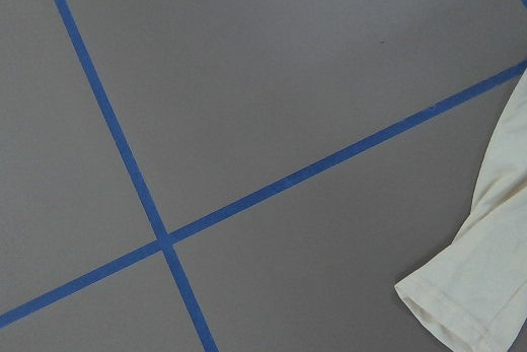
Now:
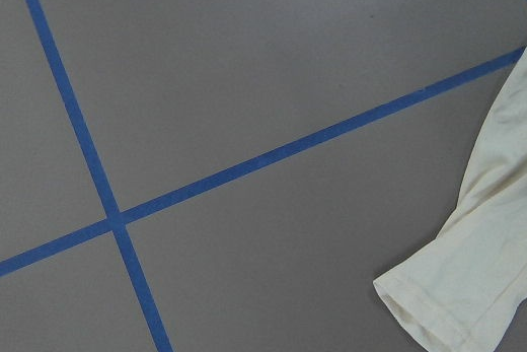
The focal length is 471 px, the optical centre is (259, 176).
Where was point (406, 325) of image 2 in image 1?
[427, 324]
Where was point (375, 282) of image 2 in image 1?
[396, 286]
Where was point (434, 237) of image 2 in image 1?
[450, 243]
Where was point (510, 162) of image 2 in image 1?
[519, 169]
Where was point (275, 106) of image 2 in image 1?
[297, 131]
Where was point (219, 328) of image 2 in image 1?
[258, 332]
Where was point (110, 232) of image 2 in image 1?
[160, 252]
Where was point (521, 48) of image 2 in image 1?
[526, 60]
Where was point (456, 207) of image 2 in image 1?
[470, 213]
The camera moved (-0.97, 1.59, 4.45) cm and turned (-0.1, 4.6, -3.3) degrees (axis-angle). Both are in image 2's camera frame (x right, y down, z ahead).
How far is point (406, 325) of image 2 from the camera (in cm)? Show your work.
In image 1: (427, 324)
Lens distortion: small
Corrected for the turn = (427, 324) rotated by (0.1, -4.6, 3.3) degrees = (377, 328)
Disparity in x = 377 - 406 = -29 px
Pixels from centre = 377 - 259 = 118 px
Depth = (focal length · move right - pixels from centre · move ahead) / disparity = (471 · (-0.97) - 118 · 4.45) / (-29) = (-456.87 - 525.1) / (-29) = -981.97 / (-29) = 33.9 cm
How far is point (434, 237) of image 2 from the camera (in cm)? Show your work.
In image 1: (450, 243)
Lens distortion: small
Corrected for the turn = (450, 243) rotated by (0.1, -4.6, 3.3) degrees = (403, 250)
Disparity in x = 403 - 434 = -31 px
Pixels from centre = 403 - 259 = 144 px
Depth = (focal length · move right - pixels from centre · move ahead) / disparity = (471 · (-0.97) - 144 · 4.45) / (-31) = (-456.87 - 640.8) / (-31) = -1097.67 / (-31) = 35.4 cm
